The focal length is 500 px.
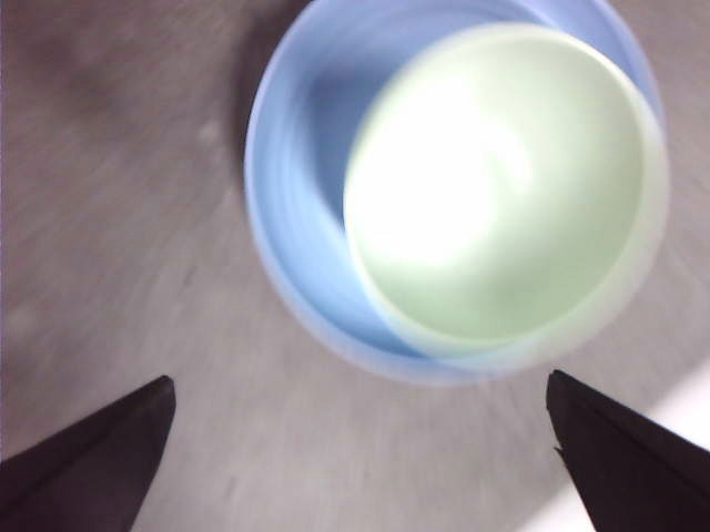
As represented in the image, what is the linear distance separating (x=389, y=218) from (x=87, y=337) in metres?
0.157

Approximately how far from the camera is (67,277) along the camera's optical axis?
0.777 ft

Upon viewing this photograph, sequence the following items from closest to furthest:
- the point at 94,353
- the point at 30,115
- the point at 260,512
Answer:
the point at 30,115
the point at 94,353
the point at 260,512

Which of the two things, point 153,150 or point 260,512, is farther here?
point 260,512

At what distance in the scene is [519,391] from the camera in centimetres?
29.6

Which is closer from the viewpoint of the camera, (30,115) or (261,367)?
(30,115)

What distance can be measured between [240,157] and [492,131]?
12.3cm

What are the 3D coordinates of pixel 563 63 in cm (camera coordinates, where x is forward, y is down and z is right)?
(19.7, -7.9, 7.8)

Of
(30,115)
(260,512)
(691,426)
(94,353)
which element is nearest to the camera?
(30,115)

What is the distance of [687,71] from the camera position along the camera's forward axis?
27.0 centimetres

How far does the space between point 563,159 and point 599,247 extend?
45 millimetres

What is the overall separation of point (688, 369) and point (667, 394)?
2.0 centimetres

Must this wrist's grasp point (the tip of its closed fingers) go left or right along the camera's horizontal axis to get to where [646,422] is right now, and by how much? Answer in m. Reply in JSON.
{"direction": "right", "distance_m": 0.051}

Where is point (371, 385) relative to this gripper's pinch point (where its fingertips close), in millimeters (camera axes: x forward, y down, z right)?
(154, 36, 3)

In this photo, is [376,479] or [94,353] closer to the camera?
[94,353]

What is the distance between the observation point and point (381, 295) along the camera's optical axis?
20.8 cm

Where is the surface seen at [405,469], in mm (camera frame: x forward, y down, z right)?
(293, 118, 24)

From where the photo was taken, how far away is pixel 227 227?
0.804 feet

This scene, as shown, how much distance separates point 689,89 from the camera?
27.3 centimetres

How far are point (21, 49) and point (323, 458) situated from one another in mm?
244

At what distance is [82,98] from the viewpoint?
8.71 inches

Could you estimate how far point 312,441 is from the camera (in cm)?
27.8

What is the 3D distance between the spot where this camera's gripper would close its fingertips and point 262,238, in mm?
121

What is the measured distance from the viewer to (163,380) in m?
0.119

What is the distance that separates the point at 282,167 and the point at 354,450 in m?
0.161

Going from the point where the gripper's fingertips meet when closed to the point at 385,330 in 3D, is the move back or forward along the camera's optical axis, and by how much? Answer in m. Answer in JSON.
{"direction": "forward", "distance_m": 0.135}

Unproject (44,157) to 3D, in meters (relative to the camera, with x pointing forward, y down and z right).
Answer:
(0.224, -0.048, -0.141)
